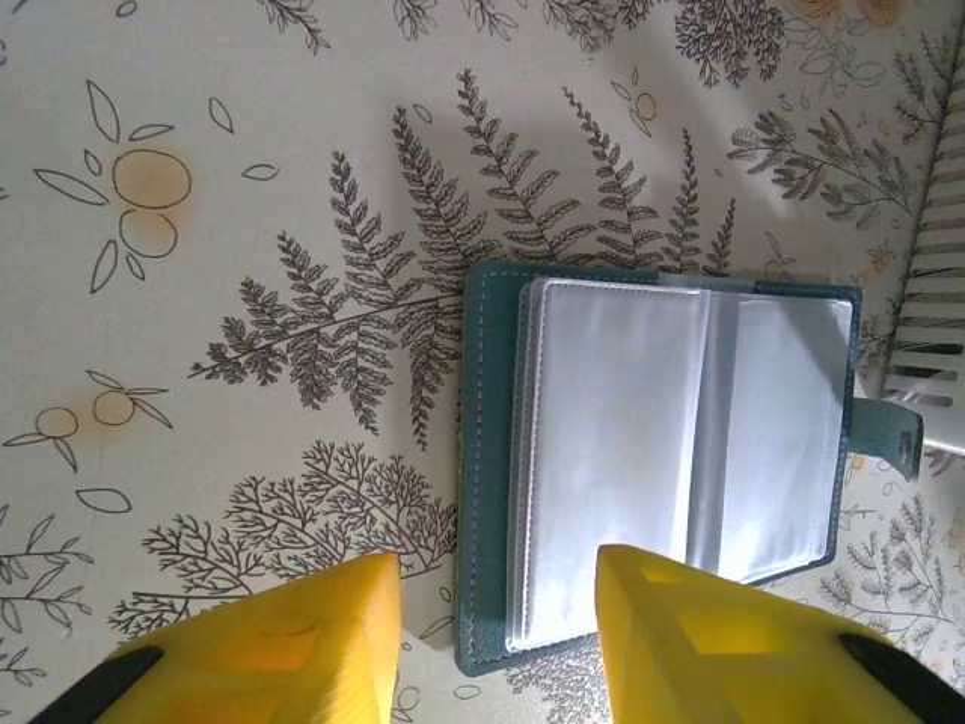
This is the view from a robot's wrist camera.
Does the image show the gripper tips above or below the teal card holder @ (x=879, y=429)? below
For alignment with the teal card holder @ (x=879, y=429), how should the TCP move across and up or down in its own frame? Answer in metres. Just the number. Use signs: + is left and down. [-0.132, 0.036]
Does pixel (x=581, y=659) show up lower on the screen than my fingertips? yes
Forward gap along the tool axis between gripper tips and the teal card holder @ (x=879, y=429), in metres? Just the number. 0.101
